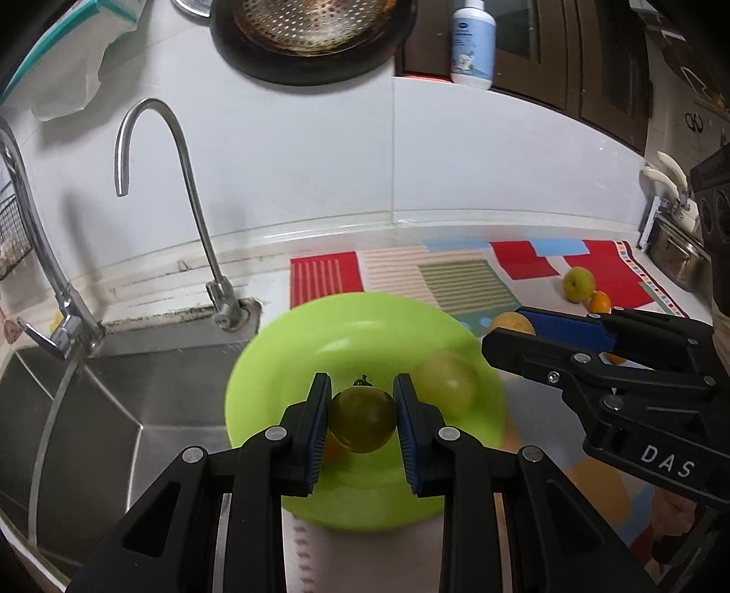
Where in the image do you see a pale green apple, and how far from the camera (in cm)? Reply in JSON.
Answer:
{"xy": [447, 386], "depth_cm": 18.2}

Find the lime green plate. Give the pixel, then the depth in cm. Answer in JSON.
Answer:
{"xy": [292, 365], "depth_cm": 24.0}

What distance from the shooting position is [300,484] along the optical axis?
65mm

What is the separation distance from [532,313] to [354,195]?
0.286 metres

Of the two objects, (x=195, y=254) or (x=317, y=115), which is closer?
(x=317, y=115)

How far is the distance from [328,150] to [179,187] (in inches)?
7.95

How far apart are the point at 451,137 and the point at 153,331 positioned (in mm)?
484

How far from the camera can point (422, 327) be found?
266 millimetres

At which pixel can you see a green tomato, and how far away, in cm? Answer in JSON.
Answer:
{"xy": [362, 418], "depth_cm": 10.0}

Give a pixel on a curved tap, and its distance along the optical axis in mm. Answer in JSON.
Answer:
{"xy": [198, 216], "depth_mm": 230}

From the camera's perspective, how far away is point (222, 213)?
326mm

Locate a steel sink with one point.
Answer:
[91,410]

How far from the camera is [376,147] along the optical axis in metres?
0.308

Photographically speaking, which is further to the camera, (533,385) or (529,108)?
(529,108)

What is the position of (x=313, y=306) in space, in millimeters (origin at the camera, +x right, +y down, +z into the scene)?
(-49, -4, 281)

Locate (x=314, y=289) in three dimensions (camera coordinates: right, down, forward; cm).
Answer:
(-5.6, -2.4, 32.6)

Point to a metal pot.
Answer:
(680, 260)

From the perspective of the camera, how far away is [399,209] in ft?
1.217

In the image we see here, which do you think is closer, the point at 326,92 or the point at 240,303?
the point at 326,92

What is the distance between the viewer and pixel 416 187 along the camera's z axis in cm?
35.3

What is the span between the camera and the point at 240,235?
350mm

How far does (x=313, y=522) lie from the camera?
141mm
